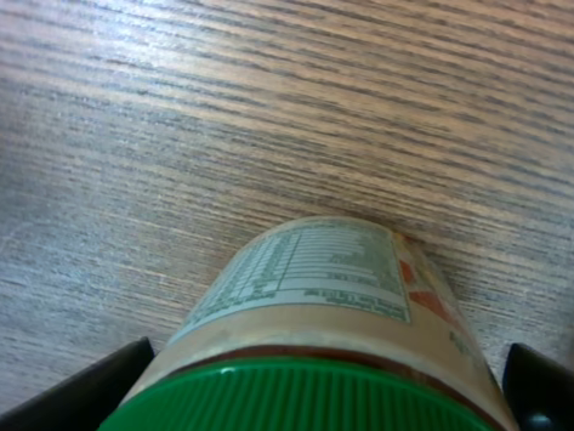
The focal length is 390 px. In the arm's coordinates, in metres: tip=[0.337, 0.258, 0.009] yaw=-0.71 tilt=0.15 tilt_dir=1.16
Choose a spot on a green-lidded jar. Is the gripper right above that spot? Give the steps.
Green-lidded jar: at (323, 346)
Where the gripper would land: (331, 317)
Error right in the picture ~ 0.001 m
Error up in the picture ~ 0.027 m (measured parallel to the ground, though from here the point appears below the landing spot)
Picture right, in the arm's axes = (cos(yaw), sin(yaw)) = (cos(-0.71), sin(-0.71)) = (0.758, -0.652)
Picture up, in the arm's axes = (-sin(yaw), cos(yaw)) = (0.652, 0.758)
Move = error right * picture right + error up * picture up = 0.001 * (0.758, -0.652) + 0.027 * (0.652, 0.758) = (0.018, 0.020) m
New position = tip + move = (0.337, 0.258) + (0.018, 0.020) = (0.355, 0.278) m
Length of the move = sqrt(0.018**2 + 0.020**2) = 0.027 m
Lined up (within 0.02 m)? 0.027 >= 0.02, so no
